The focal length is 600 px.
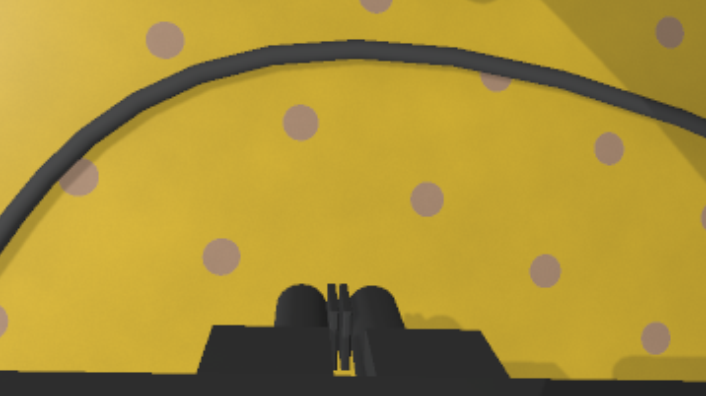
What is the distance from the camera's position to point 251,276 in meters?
0.196

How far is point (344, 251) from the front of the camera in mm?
203

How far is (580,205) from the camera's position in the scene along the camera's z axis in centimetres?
22.1

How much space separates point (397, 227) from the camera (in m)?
0.207

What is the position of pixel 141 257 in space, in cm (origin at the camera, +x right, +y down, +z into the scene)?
(-6.7, 1.9, 18.8)

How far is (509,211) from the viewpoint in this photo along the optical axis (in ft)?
0.707

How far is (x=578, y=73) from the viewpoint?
22.0 centimetres

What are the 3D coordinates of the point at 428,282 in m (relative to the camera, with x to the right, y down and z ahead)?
(0.026, 0.029, 0.210)

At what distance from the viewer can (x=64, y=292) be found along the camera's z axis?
18.4 centimetres

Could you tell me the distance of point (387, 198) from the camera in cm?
20.5

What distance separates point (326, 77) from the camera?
0.654ft
